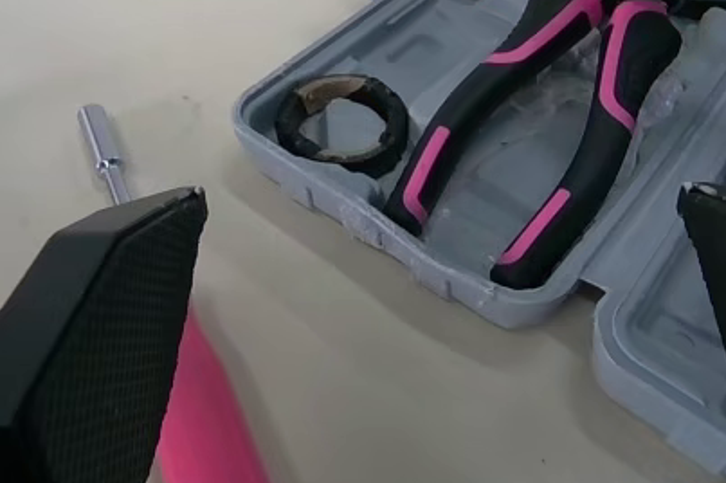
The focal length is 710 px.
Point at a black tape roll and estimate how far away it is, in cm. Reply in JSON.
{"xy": [310, 96], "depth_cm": 24.7}
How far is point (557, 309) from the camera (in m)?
0.192
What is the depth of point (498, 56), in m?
0.226
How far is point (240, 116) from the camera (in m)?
0.228
